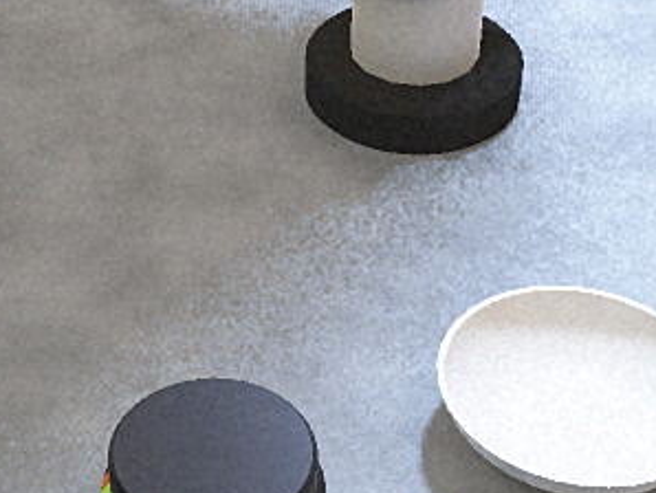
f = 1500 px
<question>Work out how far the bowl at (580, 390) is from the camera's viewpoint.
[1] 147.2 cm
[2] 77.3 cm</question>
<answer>2</answer>
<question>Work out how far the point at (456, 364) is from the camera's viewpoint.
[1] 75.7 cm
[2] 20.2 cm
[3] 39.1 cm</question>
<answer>1</answer>
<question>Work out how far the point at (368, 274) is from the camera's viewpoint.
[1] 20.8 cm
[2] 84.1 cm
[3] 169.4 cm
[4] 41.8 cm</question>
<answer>2</answer>
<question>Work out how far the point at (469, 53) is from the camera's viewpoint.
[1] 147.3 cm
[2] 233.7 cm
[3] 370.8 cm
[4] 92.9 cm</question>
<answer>4</answer>
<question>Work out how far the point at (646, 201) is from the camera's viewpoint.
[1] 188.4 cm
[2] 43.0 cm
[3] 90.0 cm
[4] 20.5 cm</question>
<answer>3</answer>
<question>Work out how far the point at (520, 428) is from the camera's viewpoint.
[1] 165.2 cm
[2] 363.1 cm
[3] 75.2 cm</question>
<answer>3</answer>
